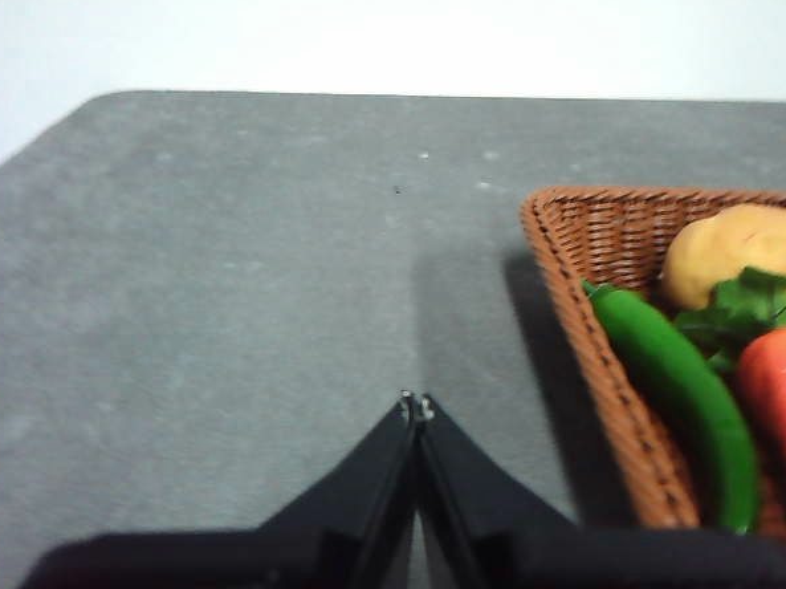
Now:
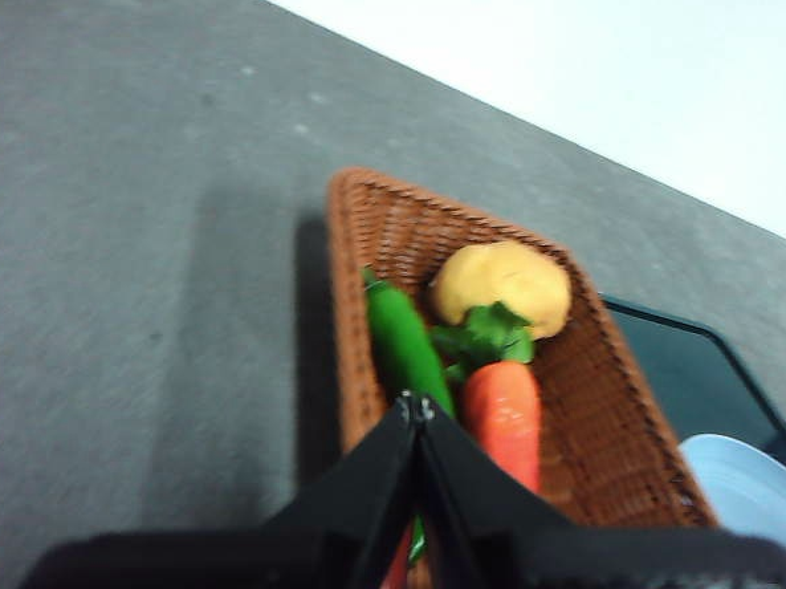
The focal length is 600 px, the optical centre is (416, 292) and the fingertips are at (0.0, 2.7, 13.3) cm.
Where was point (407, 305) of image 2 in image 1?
[639, 301]
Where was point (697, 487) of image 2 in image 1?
out of view
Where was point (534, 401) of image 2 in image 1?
out of view
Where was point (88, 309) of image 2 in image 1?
[344, 379]
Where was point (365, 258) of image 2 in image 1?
[579, 272]
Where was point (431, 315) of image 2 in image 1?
[671, 307]
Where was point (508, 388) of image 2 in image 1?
out of view
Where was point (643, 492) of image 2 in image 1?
out of view
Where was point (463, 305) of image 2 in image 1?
[704, 286]
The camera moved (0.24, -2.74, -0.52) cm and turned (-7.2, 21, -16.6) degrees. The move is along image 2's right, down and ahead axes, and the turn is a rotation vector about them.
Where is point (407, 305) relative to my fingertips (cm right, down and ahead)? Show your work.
In image 1: (639, 301)
Lens distortion: small
Without the rotation = (639, 301) rotated by (7.2, -21, 16.6) degrees = (412, 256)
Shift in y = 256 - 305 = -49 px
Pixels from centre = 256 - 292 = -36 px
Depth = (focal length * move down - pixels from centre * move ahead) / shift = (600 * (-2.74) - (-36) * (-0.52)) / (-49) = (-1644 - 18.72) / (-49) = -1662.72 / (-49) = 33.9 cm
Right of the camera = (x - centre x) * depth / focal length = (407 - 416) * 33.9 / 600 = -0.5 cm
Down from the camera = (y - centre y) * depth / focal length = (305 - 292) * 33.9 / 600 = 0.7 cm
From the fingertips = (right, down, depth) - fingertips = (-0.5, 0.7, 33.9) - (0.0, 2.7, 13.3) = (-0.5, -2.0, 20.6) cm
Would closing now pinch that exact spot? no
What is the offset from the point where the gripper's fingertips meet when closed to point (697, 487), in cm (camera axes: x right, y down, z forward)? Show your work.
In image 1: out of view, so can't triangulate
Depth ≈ 30.4 cm
Right of the camera ≈ 14.1 cm
Down from the camera ≈ 9.8 cm
From the fingertips = (right, down, depth) - fingertips = (14.1, 9.8, 30.4) - (0.0, 2.7, 13.3) = (14.1, 7.1, 17.1) cm
Would closing now pinch that exact spot? no
